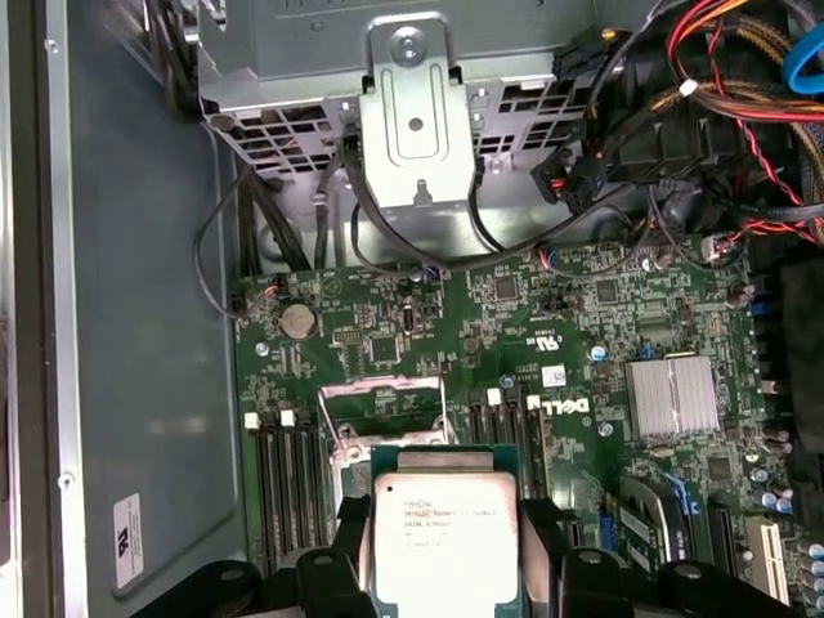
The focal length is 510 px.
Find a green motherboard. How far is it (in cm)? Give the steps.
Location: (513, 353)
Opposite edges: (240, 395), (767, 424)
Size in the image = sqrt((767 - 240)^2 + (424 - 395)^2) = 528 px
Actual size: about 30.5 cm
Depth = focal length * actual size / size in the image = 510 * 30.5 / 528 = 29.5 cm
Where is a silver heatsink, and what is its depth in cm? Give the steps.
Location: (674, 402)
Opposite edges: (629, 402), (714, 392)
Size in the image = sqrt((714 - 629)^2 + (402 - 392)^2) = 86 px
Actual size: about 4.6 cm
Depth = focal length * actual size / size in the image = 510 * 4.6 / 86 = 27.3 cm
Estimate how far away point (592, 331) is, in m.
0.29
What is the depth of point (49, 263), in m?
0.16
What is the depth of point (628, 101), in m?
0.23
